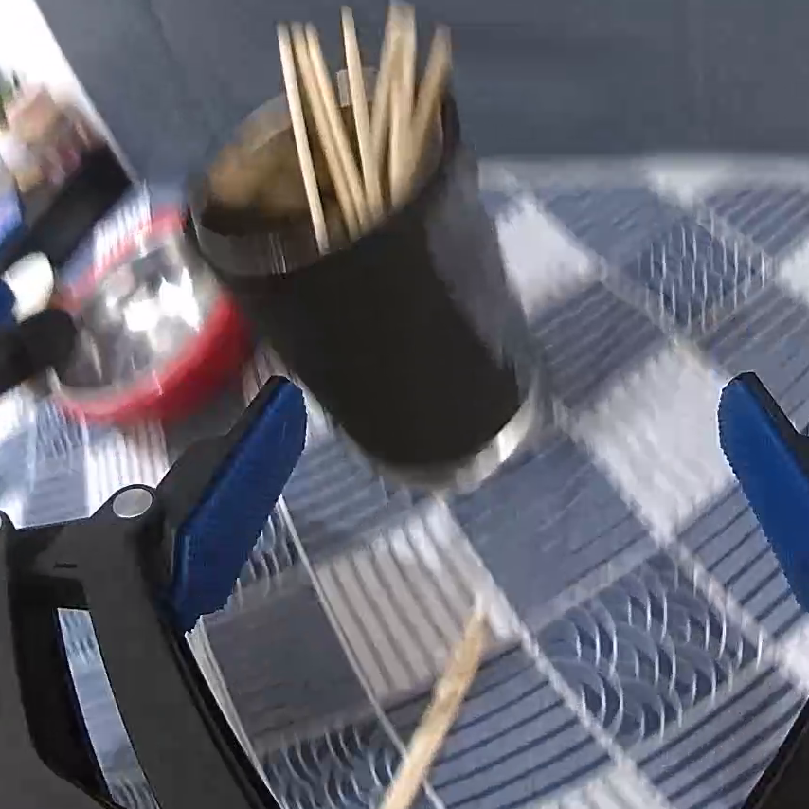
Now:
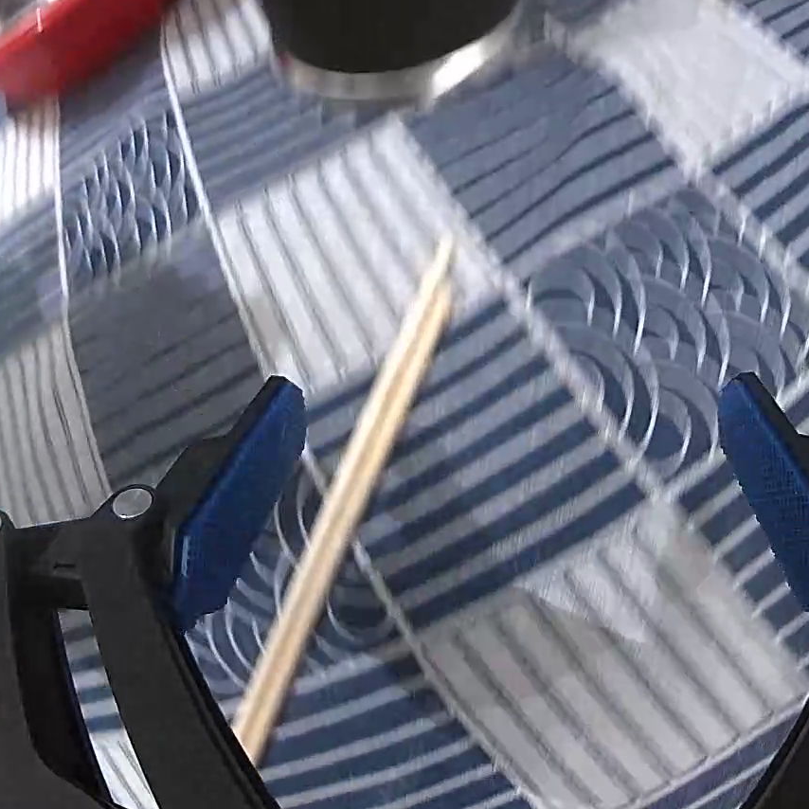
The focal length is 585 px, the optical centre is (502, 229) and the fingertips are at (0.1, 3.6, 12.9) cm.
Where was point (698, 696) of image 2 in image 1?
out of view
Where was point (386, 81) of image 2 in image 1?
[430, 474]
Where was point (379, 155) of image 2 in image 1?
[429, 530]
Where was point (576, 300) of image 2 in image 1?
[568, 644]
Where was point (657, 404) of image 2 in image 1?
[623, 706]
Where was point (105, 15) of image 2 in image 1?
[197, 383]
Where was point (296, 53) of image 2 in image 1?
[359, 448]
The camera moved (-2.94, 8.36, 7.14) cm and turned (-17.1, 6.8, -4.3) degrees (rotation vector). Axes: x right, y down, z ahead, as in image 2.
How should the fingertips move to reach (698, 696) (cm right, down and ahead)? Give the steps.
In image 1: out of view, so can't triangulate
Depth by eye ≈ 10.5 cm
Right of the camera ≈ 4.9 cm
Down from the camera ≈ 11.7 cm
From the fingertips = (right, down, depth) - fingertips = (4.9, 11.7, 10.5) - (0.1, 3.6, 12.9) = (4.8, 8.1, -2.4) cm
If I closed now, would that point be between the fingertips? no
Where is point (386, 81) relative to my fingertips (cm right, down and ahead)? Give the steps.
In image 1: (430, 474)
Lens distortion: too large to triangulate
Depth by eye ≈ 19.7 cm
Right of the camera = (x - centre x) * depth / focal length = (386 - 502) * 19.7 / 585 = -3.9 cm
Down from the camera = (y - centre y) * depth / focal length = (81 - 229) * 19.7 / 585 = -5.0 cm
From the fingertips = (right, down, depth) - fingertips = (-3.9, -5.0, 19.7) - (0.1, 3.6, 12.9) = (-4.0, -8.6, 6.8) cm
If I closed now, would that point be between the fingertips? no
